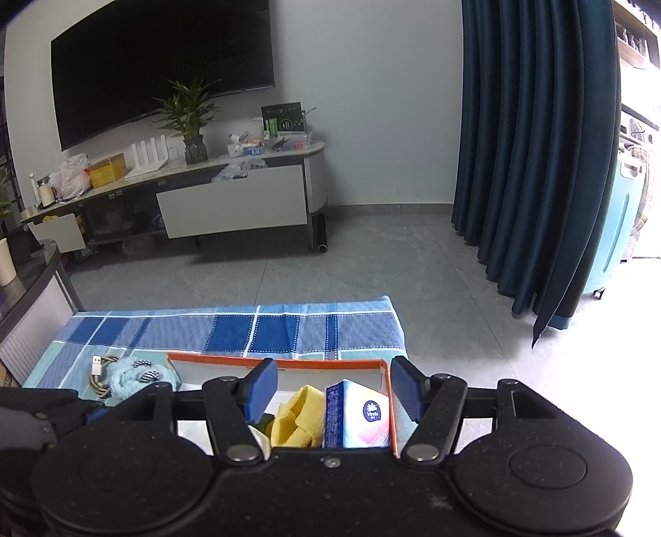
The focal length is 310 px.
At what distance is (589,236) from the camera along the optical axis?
1.823ft

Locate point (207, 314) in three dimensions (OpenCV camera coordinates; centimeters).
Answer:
(-18.3, 3.6, 42.7)

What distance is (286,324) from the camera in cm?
40.3

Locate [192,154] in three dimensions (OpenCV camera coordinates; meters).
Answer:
(-0.628, -0.611, 1.190)

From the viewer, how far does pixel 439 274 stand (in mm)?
1187

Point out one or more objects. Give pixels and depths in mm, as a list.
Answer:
- TV bench (198,194): 1076 mm
- tissue pack (360,417): 205 mm
- yellow cloth (300,417): 222 mm

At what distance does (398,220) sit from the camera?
159.7 centimetres

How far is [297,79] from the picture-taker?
1.209m

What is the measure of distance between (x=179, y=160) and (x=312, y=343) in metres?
1.416

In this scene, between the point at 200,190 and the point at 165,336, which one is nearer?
the point at 165,336

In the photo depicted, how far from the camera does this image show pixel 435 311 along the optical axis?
1008 mm

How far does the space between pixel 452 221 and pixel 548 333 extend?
83.5cm

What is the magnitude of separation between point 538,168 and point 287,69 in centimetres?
116.6

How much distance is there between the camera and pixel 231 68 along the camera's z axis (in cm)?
108.1

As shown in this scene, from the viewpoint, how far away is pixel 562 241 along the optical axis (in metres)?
0.679

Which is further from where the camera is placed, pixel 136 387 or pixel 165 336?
pixel 165 336

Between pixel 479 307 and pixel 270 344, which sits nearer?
pixel 270 344

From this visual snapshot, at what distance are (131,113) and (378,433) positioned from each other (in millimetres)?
1743
